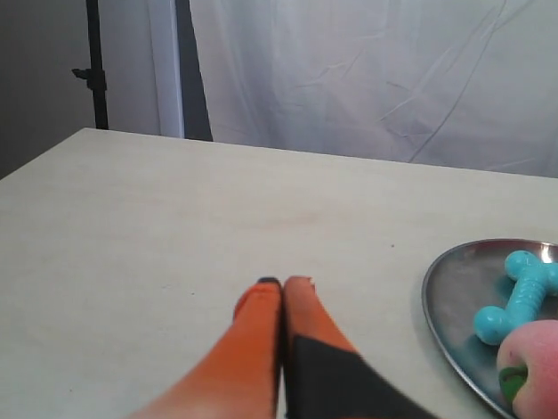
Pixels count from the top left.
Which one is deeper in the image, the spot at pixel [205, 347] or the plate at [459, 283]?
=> The plate at [459, 283] is the farther one.
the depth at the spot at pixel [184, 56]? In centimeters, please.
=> The depth is 95.7 cm.
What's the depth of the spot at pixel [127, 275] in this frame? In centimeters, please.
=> It's 42.3 cm away.
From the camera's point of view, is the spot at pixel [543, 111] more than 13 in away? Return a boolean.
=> true
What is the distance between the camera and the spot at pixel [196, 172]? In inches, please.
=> The camera is 24.2 in from the spot at pixel [196, 172].
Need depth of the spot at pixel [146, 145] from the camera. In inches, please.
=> Roughly 27.1 in.
